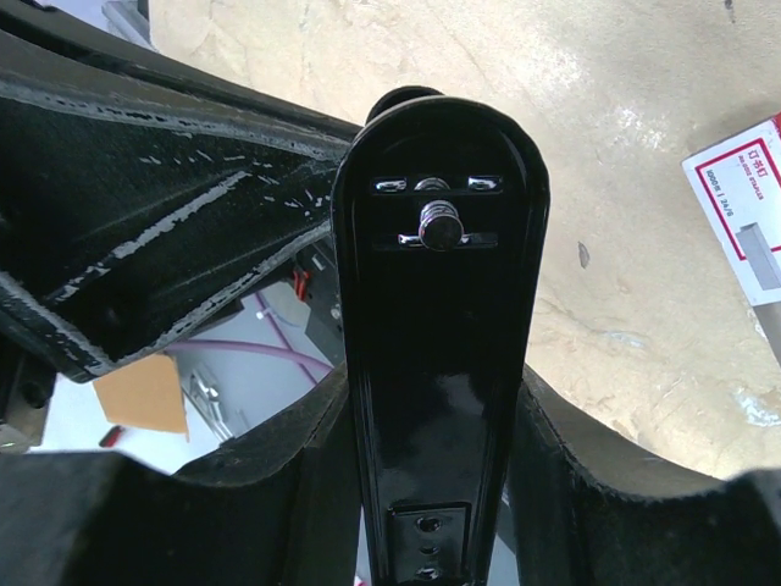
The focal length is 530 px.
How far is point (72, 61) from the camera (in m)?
0.09
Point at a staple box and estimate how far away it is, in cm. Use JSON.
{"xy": [774, 232], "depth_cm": 20.1}
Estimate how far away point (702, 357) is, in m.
0.26
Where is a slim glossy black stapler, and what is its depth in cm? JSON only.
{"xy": [438, 293], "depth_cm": 9.8}
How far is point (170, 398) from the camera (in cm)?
77.8
